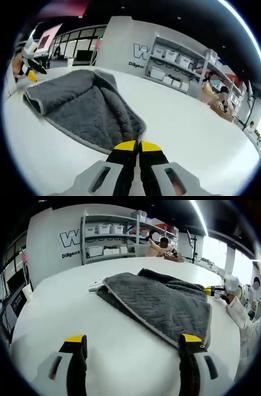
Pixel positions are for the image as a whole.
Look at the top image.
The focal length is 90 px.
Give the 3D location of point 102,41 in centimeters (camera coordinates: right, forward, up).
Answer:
(-111.2, 221.0, 200.2)

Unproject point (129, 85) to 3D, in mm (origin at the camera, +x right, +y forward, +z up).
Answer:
(-34, 480, 95)

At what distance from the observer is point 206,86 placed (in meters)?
0.963

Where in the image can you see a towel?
[87, 110]

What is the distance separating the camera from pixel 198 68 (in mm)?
2184

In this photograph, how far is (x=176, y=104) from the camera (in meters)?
0.402

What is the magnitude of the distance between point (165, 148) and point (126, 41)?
295.2cm

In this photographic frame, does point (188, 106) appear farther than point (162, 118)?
Yes

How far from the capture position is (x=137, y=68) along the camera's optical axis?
2.565 m

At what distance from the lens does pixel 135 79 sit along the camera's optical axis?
0.759 metres

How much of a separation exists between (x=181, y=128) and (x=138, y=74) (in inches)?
102.60

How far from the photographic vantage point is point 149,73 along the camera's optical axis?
7.536 feet

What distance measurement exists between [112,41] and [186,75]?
8.730ft

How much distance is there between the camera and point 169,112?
27.9 centimetres

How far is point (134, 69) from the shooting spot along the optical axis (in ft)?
8.508

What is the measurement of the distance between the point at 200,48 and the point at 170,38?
1.172 metres

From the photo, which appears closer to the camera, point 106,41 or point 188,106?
point 188,106

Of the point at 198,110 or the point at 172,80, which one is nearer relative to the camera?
the point at 198,110
